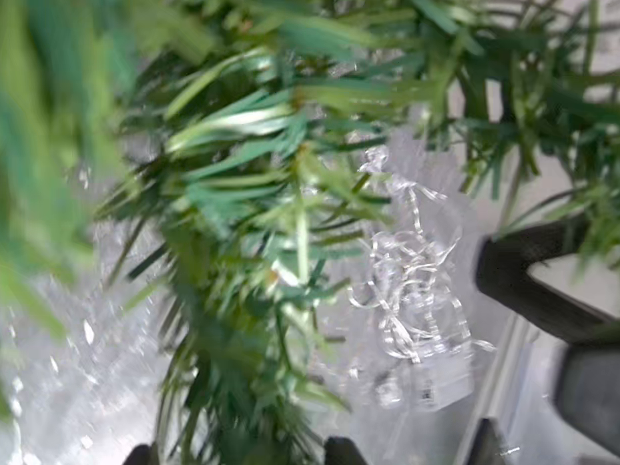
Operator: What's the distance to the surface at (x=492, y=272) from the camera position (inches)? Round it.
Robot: 6 in
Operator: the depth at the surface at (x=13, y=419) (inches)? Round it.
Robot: 6 in
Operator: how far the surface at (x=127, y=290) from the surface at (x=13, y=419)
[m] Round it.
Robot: 0.06 m
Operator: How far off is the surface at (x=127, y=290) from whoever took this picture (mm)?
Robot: 194 mm
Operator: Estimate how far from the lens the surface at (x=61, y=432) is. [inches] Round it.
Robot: 6 in
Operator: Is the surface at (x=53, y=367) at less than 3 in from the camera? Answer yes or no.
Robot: no
